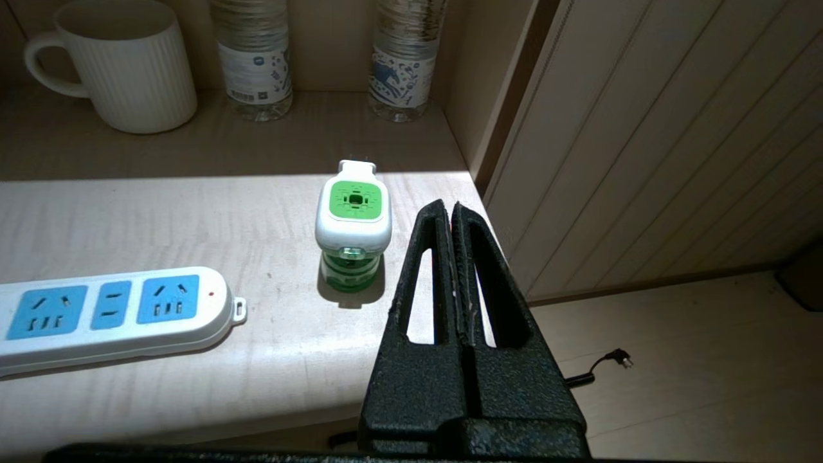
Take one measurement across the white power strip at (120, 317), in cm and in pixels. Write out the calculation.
Actual size ≈ 5.7 cm
Endpoints: (115, 274), (125, 358)
Size in the image = √((125 - 115)² + (358 - 274)²) = 85 px
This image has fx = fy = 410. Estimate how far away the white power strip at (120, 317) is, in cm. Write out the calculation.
Depth = focal length · actual size / size in the image = 410 · 5.7 / 85 = 27.5 cm
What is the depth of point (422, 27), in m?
0.395
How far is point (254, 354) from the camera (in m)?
0.293
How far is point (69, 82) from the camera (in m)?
0.373
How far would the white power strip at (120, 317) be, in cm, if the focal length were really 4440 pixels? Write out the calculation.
Depth = focal length · actual size / size in the image = 4440 · 5.7 / 85 = 297.7 cm
